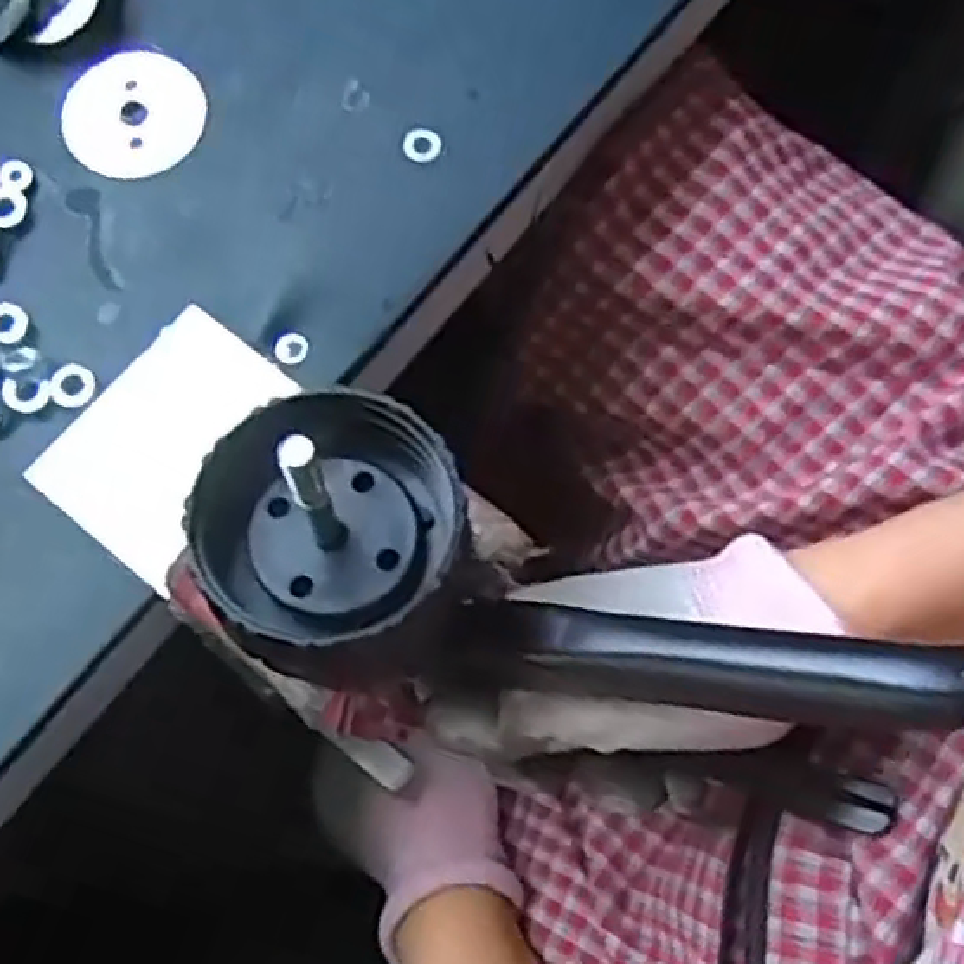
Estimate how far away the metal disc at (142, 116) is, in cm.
35.3
